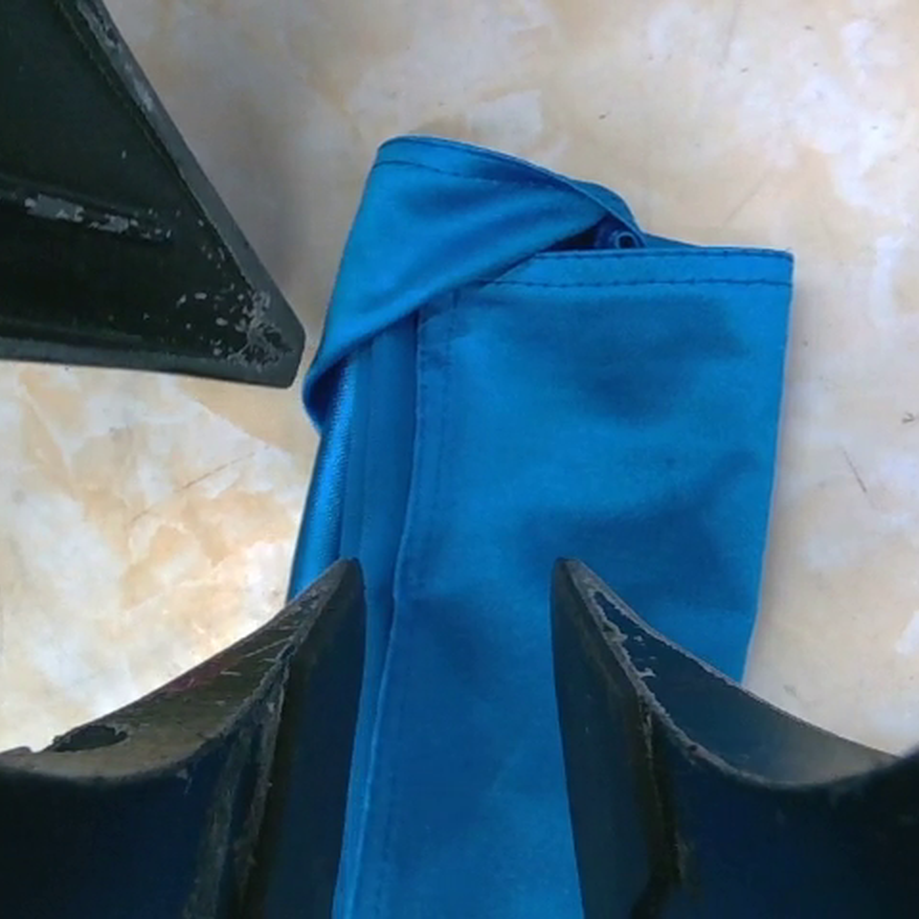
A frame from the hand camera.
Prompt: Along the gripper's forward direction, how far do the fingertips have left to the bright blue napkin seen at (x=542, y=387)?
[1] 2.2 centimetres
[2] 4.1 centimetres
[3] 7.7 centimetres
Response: [2] 4.1 centimetres

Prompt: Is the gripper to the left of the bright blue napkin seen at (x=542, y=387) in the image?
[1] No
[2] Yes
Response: [2] Yes

